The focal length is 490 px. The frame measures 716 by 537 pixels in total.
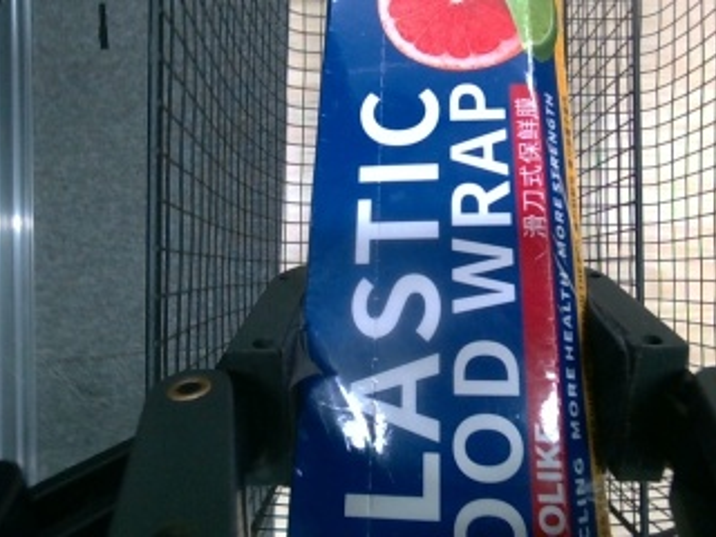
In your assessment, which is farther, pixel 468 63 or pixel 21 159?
pixel 21 159

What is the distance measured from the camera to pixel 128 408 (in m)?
1.059

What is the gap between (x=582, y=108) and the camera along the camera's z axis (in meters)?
0.351

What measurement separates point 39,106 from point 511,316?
4.118ft

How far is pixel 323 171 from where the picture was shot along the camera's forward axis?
9.1 centimetres

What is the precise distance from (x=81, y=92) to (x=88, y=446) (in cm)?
75.4

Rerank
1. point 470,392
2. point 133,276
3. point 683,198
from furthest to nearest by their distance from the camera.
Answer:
point 133,276
point 683,198
point 470,392

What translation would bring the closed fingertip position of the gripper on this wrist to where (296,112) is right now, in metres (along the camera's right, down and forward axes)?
(-0.062, -0.121, 0.247)

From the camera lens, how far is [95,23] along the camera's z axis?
41.55 inches

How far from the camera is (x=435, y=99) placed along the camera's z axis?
0.300ft

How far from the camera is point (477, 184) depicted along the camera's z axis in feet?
0.280

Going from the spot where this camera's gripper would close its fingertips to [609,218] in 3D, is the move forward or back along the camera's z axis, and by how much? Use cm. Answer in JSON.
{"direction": "forward", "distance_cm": 23.8}

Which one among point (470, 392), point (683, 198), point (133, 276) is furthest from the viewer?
point (133, 276)

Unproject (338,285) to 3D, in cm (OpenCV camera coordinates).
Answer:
(-0.3, 0.3, 8.4)

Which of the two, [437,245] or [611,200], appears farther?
[611,200]

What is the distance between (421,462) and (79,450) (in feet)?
3.995

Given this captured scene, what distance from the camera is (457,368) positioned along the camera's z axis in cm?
7.7

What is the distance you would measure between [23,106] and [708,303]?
1260mm

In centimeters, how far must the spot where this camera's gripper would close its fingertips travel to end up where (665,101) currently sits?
34.7

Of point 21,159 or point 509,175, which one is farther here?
point 21,159

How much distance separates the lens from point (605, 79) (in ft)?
1.148

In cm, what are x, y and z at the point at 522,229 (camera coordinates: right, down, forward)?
(2.8, -0.7, 8.2)

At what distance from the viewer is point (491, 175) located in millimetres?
85

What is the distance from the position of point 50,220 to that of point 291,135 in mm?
925

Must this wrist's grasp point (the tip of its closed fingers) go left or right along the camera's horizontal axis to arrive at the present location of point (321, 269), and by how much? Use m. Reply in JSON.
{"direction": "left", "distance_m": 0.024}

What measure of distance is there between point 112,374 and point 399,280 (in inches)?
44.49

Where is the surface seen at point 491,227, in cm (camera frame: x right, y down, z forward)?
(2.3, -0.7, 8.3)
